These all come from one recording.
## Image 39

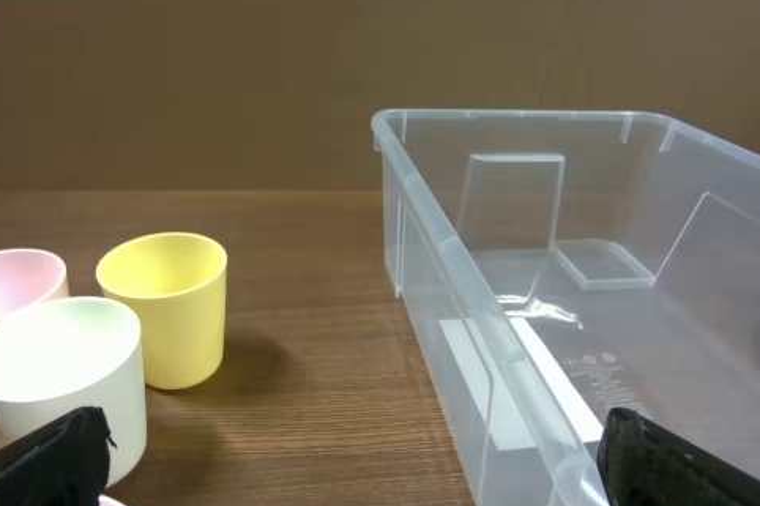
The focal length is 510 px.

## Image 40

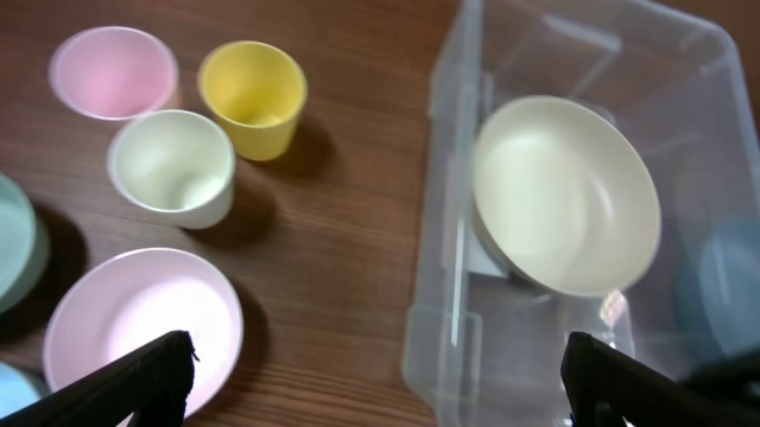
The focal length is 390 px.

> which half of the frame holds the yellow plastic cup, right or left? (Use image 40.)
left
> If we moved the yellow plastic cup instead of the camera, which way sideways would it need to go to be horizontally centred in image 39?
right
